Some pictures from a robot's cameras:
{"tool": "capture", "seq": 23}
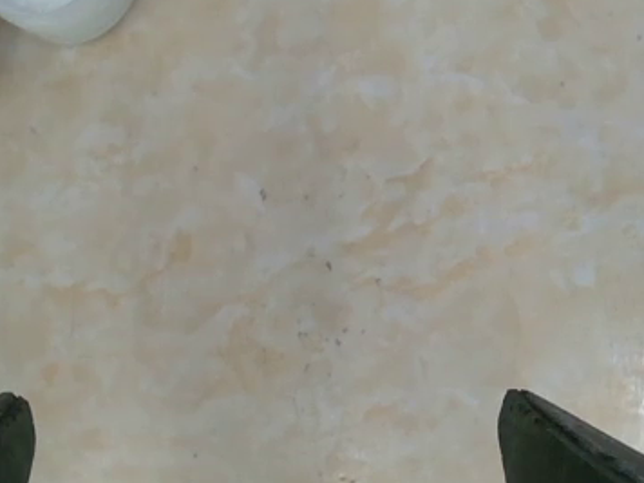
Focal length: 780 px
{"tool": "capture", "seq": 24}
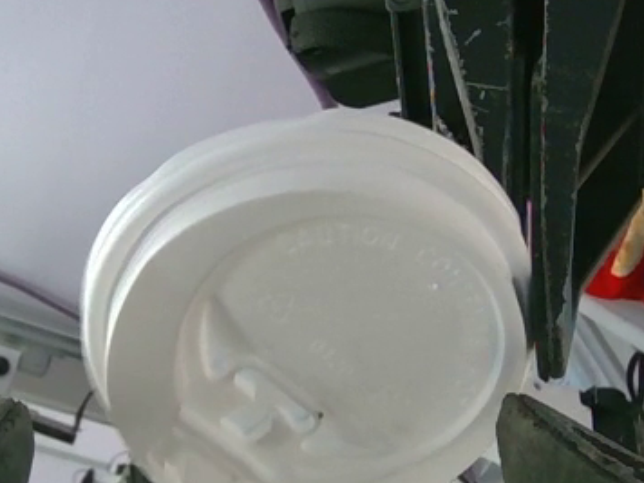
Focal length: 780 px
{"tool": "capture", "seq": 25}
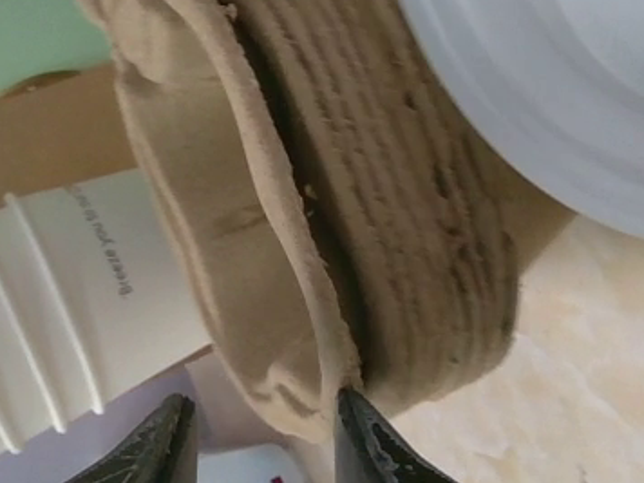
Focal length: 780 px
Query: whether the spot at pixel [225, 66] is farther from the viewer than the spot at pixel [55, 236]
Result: No.
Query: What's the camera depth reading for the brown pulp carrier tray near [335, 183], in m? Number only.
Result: 0.140
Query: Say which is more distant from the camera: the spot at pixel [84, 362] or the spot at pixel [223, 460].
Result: spot at pixel [223, 460]
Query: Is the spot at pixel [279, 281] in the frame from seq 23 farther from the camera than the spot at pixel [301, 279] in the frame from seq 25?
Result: Yes.
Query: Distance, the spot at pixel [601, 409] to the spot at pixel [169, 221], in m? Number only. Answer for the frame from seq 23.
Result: 0.259
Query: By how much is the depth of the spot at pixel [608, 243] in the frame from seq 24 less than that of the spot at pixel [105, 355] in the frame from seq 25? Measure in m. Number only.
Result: 0.075
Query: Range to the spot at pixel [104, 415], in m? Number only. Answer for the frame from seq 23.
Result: 0.453
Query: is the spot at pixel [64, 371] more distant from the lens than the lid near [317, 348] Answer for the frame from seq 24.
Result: Yes.
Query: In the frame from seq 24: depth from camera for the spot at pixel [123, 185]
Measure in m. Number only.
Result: 0.805
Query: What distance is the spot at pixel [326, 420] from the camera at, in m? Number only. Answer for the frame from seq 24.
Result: 0.142
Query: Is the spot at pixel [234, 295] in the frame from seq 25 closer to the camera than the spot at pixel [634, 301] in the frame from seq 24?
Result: Yes.
